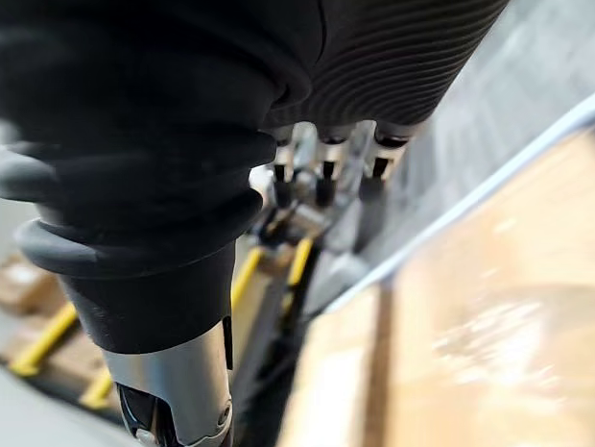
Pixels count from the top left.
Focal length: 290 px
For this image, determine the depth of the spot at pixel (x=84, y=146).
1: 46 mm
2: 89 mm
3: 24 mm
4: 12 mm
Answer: 1
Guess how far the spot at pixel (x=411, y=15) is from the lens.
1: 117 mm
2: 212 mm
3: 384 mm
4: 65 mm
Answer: 4
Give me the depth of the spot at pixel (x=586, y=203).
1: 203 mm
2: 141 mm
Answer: 2
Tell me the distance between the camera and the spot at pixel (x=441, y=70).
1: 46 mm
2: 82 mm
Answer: 2
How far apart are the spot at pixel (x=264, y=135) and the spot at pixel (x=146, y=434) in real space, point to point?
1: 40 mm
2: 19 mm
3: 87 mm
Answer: 3
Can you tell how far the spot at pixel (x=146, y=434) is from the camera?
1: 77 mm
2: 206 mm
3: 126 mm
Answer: 1
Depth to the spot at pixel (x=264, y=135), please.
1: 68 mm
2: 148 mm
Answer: 1
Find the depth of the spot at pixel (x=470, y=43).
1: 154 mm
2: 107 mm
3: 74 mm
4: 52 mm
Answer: 3
